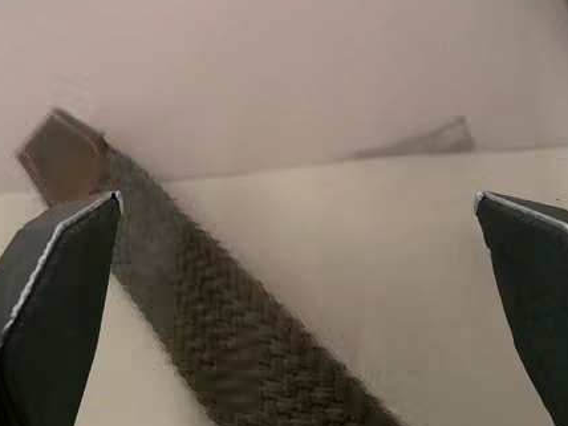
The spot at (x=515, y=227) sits 9 centimeters from the camera.
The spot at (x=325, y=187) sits 16 centimeters from the camera.
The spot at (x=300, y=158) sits 17 centimeters from the camera.
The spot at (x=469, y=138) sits 16 centimeters from the camera.
